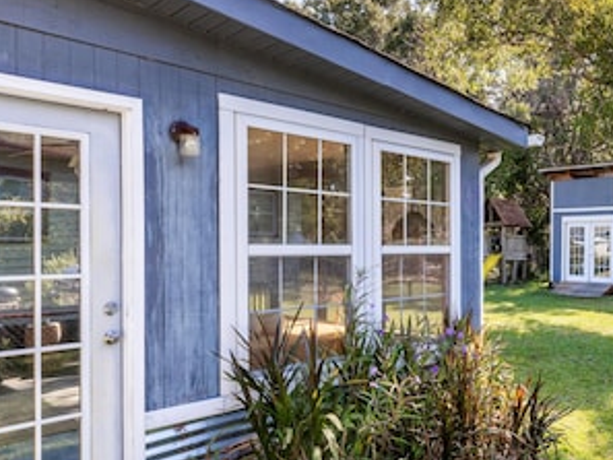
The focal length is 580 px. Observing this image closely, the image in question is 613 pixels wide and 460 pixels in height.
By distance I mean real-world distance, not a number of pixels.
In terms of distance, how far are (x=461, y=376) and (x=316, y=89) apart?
2.10m

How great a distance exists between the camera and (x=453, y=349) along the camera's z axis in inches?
145

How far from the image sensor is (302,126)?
3.91 metres

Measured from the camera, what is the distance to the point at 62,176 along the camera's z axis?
311 centimetres

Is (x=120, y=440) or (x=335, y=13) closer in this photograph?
(x=120, y=440)

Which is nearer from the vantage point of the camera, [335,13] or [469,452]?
[469,452]

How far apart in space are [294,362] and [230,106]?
1.59m

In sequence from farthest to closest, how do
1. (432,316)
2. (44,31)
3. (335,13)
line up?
(335,13) → (432,316) → (44,31)

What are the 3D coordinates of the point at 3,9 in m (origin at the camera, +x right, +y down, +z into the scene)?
(-1.26, -0.96, 2.93)

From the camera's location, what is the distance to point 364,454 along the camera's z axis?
3.28 meters

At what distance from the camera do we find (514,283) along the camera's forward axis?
18.4 metres

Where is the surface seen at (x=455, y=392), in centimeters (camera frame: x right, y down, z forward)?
(93, 102, 349)

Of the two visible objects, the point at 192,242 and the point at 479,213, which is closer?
the point at 192,242

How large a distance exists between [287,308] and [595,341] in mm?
6395

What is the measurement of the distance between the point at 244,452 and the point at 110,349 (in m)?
1.00

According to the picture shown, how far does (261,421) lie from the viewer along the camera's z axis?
3243 mm

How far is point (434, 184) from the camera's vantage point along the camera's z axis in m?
4.87

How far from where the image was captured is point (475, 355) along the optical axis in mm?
3775

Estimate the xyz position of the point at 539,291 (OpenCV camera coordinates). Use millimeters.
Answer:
(6567, 1748, 15392)

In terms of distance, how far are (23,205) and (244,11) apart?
1.47m

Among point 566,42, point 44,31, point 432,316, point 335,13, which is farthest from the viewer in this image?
point 335,13

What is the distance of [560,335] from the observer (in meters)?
8.86

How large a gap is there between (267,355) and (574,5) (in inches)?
394
